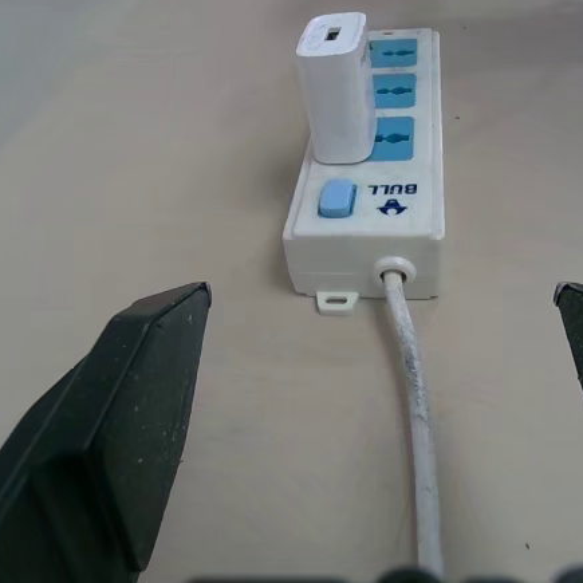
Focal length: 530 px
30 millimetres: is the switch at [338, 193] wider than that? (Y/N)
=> N
